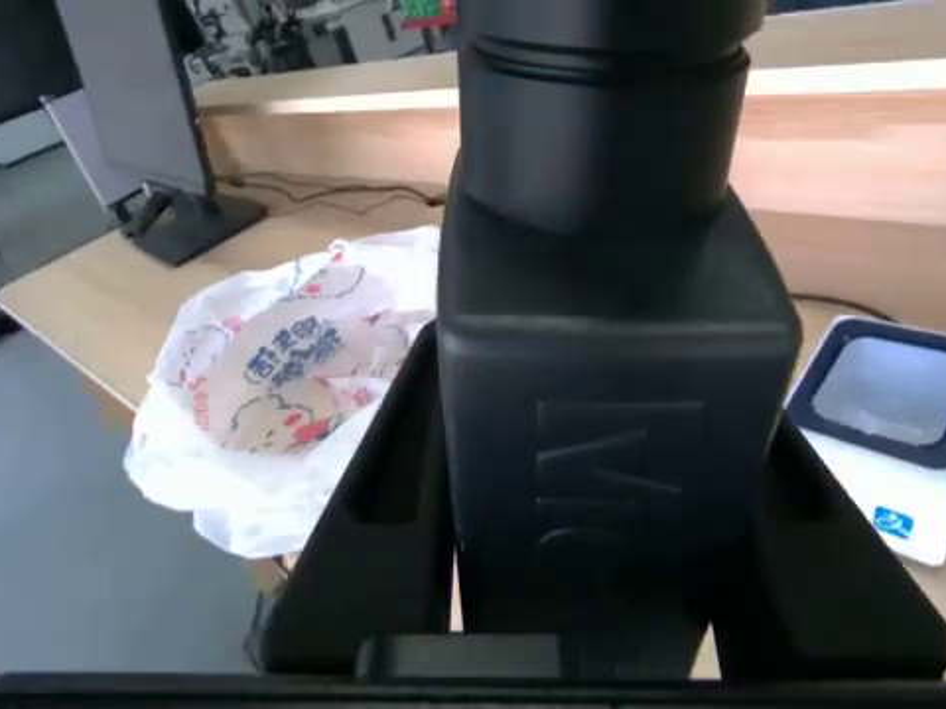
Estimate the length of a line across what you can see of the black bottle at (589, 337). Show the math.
Real span ≈ 3.5 cm
Opposite edges: (438, 337), (799, 337)
Span in the image = 799 - 438 = 361 px
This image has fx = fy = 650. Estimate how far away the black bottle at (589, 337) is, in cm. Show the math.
Depth = focal length * real span / span in the image = 650 * 3.5 / 361 = 6.3 cm
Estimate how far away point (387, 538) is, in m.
0.078
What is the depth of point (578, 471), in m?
0.071
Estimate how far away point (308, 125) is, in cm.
103.6
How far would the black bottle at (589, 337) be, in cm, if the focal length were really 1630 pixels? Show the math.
Depth = focal length * real span / span in the image = 1630 * 3.5 / 361 = 15.8 cm
